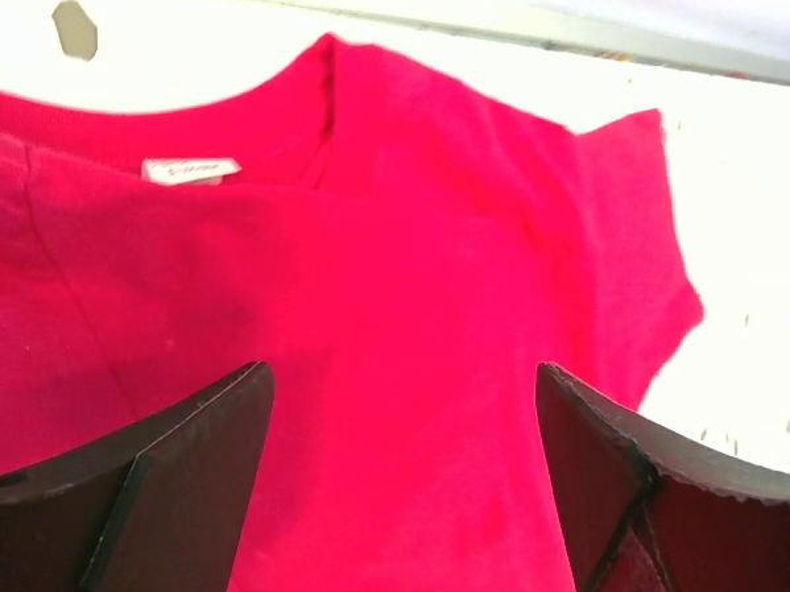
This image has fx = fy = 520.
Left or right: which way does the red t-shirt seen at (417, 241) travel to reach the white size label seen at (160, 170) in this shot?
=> left
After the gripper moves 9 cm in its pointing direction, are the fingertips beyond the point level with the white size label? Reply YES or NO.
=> YES.
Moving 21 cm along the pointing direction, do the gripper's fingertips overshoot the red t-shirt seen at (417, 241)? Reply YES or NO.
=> YES.
